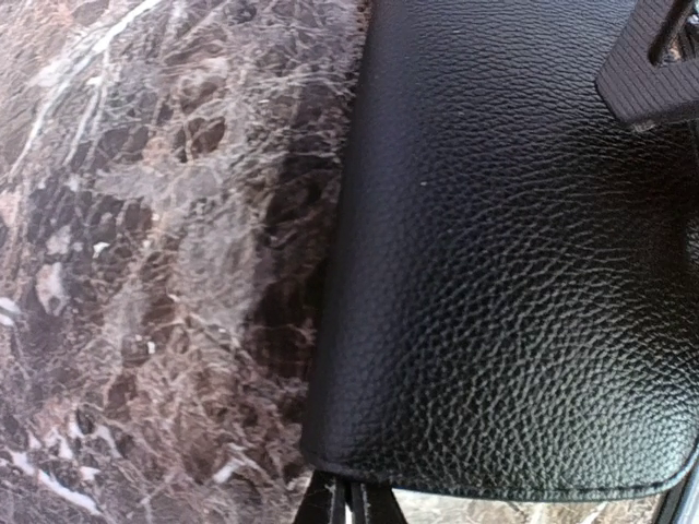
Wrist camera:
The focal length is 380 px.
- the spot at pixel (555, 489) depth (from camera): 7 cm.
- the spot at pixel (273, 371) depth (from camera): 11 cm.
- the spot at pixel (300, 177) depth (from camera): 12 cm.
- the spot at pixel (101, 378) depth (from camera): 10 cm.
